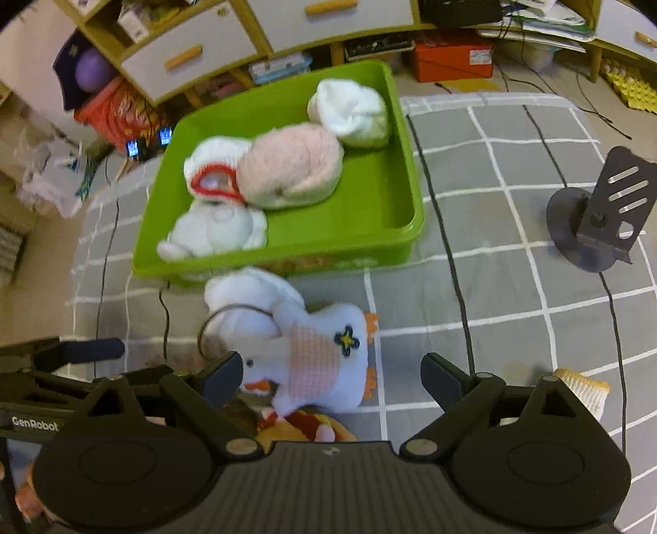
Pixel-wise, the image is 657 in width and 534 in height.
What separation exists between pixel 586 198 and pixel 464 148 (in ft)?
0.441

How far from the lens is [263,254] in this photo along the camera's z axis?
207mm

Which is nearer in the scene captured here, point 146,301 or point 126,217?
point 146,301

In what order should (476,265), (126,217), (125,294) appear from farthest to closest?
(126,217) > (125,294) > (476,265)

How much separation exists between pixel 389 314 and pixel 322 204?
12.1 centimetres

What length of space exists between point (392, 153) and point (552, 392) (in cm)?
25.7

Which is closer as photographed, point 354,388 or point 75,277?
point 354,388

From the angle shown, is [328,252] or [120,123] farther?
[120,123]

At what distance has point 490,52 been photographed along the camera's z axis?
56.9cm

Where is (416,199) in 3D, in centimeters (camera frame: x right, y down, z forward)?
(5.5, -5.6, 18.8)

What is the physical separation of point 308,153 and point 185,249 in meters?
0.128

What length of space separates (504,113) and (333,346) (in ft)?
0.998

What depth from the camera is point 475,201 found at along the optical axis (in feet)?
0.802

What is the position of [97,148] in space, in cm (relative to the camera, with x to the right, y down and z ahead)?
(-118.0, -69.5, 109.7)

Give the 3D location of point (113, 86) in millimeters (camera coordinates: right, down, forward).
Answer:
(-714, -655, 649)

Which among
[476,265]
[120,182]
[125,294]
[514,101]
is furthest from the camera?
[120,182]

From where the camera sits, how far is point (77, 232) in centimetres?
100.0

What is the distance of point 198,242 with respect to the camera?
254mm

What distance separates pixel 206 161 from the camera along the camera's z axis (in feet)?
0.863

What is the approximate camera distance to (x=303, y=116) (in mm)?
316

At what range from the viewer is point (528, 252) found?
0.219 metres

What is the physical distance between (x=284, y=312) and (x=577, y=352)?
0.234 metres

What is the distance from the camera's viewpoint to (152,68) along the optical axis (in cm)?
58.5
